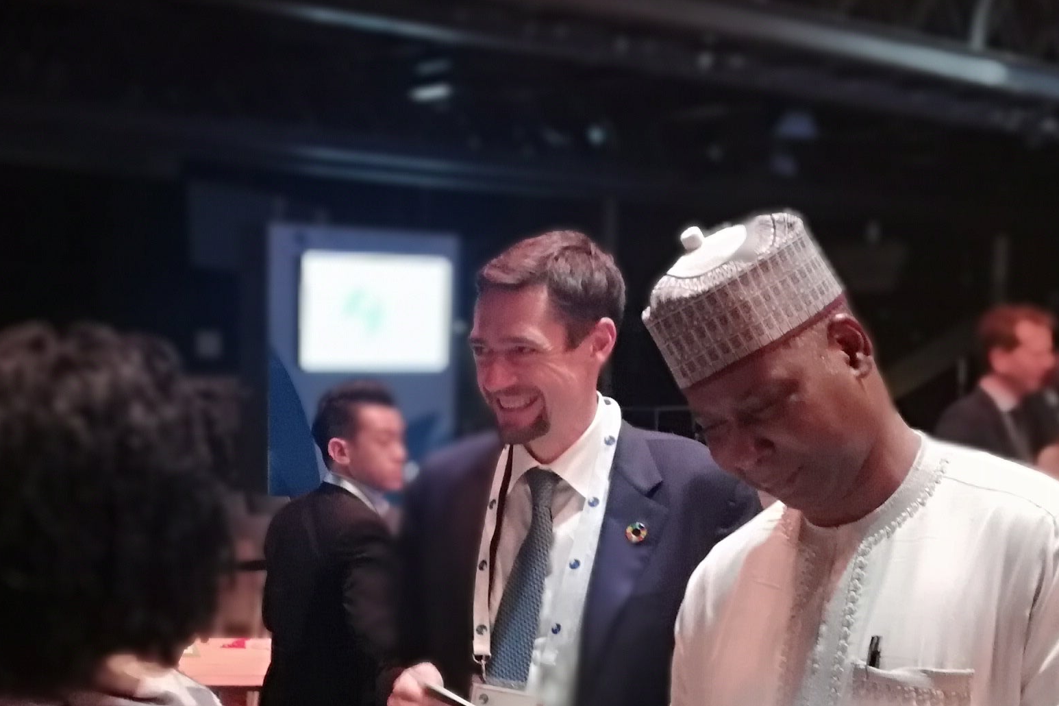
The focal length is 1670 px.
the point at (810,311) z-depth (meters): 1.498
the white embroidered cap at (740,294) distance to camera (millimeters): 1495
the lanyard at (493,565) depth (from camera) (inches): 78.0
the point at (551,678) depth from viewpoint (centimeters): 193.5
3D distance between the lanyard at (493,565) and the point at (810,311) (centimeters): 58.3
